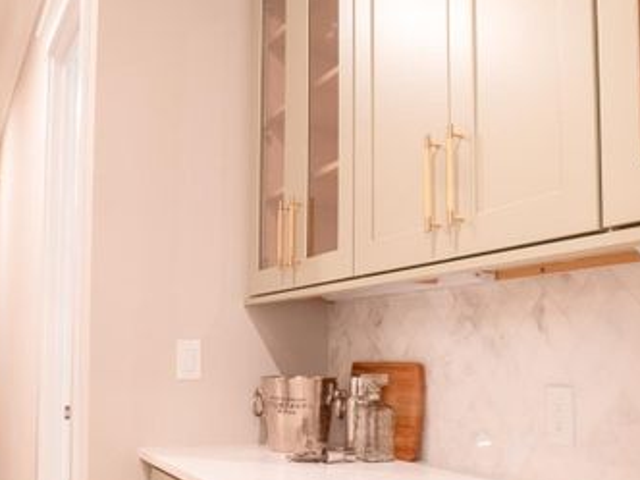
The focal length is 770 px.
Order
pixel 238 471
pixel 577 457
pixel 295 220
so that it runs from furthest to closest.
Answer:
pixel 295 220, pixel 238 471, pixel 577 457

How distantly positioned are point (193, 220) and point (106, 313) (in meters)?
0.41

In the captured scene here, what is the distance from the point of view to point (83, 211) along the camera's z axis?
2.46 meters

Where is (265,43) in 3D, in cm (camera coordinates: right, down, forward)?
(-18, -61, 253)

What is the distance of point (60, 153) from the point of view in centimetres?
335

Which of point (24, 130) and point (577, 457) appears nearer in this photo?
point (577, 457)

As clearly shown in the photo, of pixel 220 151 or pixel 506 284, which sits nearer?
pixel 506 284

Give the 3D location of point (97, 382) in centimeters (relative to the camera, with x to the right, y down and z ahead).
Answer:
(-66, 43, 224)

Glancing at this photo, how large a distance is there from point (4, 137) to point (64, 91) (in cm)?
267

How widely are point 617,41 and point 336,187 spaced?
3.01 feet

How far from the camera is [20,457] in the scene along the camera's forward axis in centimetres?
397

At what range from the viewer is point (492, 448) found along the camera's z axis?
5.91ft

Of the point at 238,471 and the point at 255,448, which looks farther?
the point at 255,448

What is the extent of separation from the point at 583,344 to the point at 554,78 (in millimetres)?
568

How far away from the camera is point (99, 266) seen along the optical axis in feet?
7.53

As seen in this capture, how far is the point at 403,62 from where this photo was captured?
5.79ft

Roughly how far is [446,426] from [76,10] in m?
2.13

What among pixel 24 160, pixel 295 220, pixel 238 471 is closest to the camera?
pixel 238 471

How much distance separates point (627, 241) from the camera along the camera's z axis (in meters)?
1.19

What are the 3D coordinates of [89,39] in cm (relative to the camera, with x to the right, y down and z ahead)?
(-75, -64, 255)

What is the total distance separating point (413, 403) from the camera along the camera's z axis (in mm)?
2072

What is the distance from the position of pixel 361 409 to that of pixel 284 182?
71cm

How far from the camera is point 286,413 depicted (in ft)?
7.01
